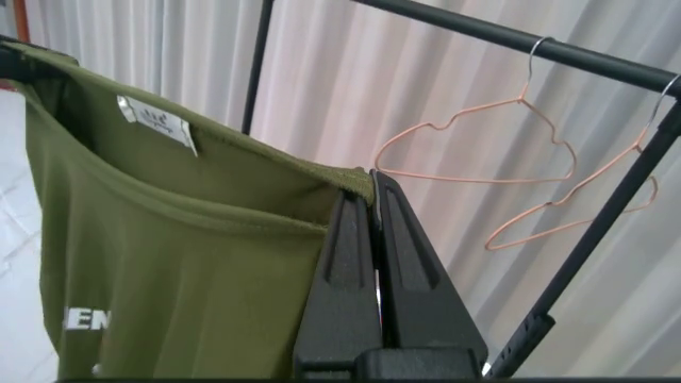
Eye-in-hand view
Input: Tell me the distance from the camera to the surface at [633, 27].
Output: Approx. 0.87 metres.
Input: Please tell me the depth of the surface at [415, 162] as seen from the camera.
Output: Approx. 1.28 metres.
Input: Ranking the surface at [450, 265] and the surface at [93, 60] by distance from the camera, which comes out farther?
Output: The surface at [93, 60].
Input: The surface at [341, 94]: less than 1 metre from camera? True or false?
Output: False.
Input: How long would a straight line from the surface at [415, 162] to the surface at [351, 64] be?
Output: Approx. 0.45 metres.
Input: For the surface at [351, 64] and the surface at [169, 76], whose distance to the camera is larger?
Output: The surface at [169, 76].
Input: Not the pixel distance, the real one: how far is the surface at [169, 76] from the surface at [341, 94]?
Output: Approx. 1.02 metres.
